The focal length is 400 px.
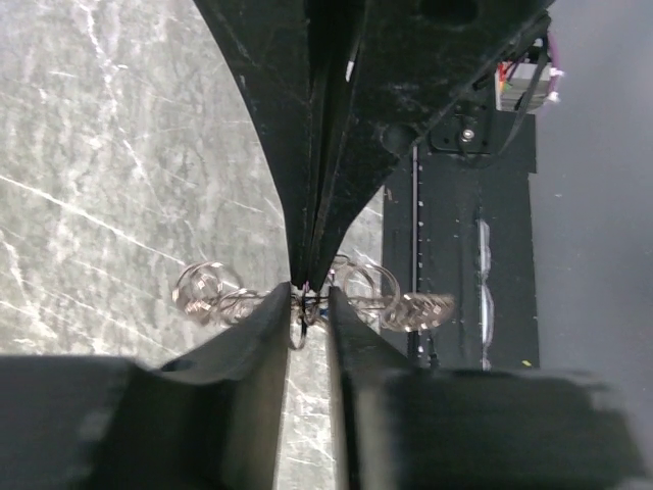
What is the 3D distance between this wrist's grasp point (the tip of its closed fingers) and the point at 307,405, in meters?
0.251

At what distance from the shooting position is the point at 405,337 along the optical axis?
38.2 centimetres

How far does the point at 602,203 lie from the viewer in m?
0.408

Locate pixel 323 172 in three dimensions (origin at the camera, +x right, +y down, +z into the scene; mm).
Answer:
(0, -19, 99)

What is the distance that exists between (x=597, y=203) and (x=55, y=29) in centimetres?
59.7

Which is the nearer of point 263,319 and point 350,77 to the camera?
point 350,77

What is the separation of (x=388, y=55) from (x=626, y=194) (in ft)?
1.522

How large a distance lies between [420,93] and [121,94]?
0.431m

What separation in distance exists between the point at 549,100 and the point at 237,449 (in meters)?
0.480

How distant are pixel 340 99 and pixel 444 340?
33.9 centimetres

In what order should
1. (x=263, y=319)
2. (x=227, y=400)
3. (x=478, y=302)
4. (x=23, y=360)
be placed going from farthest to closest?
(x=478, y=302) > (x=263, y=319) > (x=227, y=400) > (x=23, y=360)

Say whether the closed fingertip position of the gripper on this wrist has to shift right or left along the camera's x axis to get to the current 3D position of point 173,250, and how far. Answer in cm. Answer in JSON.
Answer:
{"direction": "left", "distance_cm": 14.0}

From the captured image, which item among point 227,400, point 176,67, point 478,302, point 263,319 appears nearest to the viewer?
point 227,400

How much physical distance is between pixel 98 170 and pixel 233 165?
0.134 m

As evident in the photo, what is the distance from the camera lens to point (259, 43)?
0.223 feet

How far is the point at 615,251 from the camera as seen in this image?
40.0cm

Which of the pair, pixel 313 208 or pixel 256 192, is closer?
pixel 313 208

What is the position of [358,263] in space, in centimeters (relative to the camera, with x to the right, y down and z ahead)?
(3.2, 1.6, 38.8)

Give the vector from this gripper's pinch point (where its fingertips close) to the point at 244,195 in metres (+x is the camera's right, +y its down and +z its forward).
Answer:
(-0.074, -0.069, 0.247)

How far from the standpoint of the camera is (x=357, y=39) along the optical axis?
66 millimetres

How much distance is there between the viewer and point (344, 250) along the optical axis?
392 mm

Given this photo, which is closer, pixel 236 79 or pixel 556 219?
pixel 236 79

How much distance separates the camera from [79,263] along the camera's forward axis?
378 millimetres

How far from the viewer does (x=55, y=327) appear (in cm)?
36.7

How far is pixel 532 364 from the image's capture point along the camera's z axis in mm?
376

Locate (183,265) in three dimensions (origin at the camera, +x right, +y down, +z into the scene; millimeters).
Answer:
(-136, 18, 382)

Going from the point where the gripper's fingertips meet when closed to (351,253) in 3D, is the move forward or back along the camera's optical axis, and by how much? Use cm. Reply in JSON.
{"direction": "forward", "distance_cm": 24.2}
